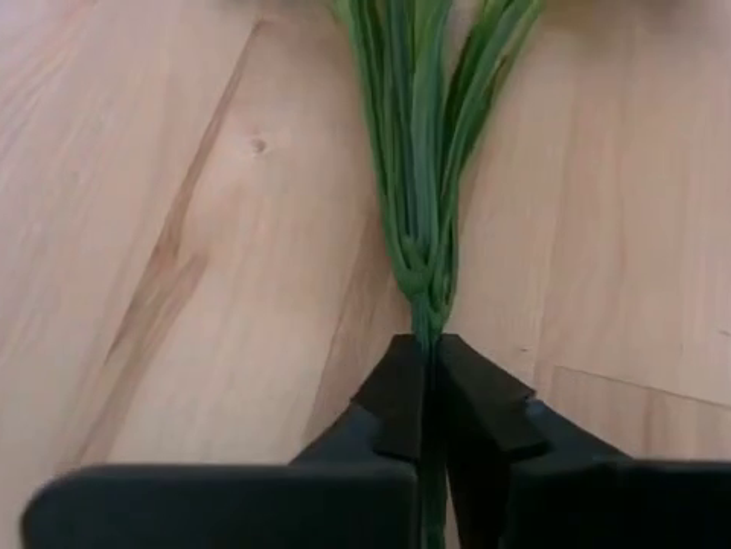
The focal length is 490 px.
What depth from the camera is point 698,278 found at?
0.116 metres

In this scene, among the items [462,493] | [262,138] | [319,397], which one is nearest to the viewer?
[462,493]

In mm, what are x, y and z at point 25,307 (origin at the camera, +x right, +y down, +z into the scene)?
(-76, 7, 111)

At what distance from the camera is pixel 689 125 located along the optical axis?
0.131 meters

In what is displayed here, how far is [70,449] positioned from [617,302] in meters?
0.123

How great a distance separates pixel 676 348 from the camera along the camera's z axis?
110 mm

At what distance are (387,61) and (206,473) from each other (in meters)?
0.106

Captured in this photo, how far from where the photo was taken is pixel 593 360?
109 millimetres

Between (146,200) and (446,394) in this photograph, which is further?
(146,200)

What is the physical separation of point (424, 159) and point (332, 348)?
4.7cm

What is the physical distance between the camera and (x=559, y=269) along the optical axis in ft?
0.381

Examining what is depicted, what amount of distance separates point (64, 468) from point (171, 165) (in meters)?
0.072

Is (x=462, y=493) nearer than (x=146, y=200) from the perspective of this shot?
Yes

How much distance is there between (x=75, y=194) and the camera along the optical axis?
4.77 inches

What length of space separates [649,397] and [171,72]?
0.144 meters

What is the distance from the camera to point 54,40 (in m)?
0.138

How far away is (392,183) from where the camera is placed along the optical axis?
114 millimetres

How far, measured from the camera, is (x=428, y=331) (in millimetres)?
105

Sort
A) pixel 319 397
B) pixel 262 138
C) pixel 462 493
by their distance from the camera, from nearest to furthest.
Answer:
pixel 462 493
pixel 319 397
pixel 262 138

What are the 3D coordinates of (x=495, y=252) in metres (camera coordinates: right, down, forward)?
(0.031, -0.005, 0.117)

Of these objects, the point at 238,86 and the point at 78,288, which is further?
the point at 238,86

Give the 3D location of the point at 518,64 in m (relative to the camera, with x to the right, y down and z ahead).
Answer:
(0.043, -0.059, 0.137)

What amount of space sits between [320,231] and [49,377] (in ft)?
0.218
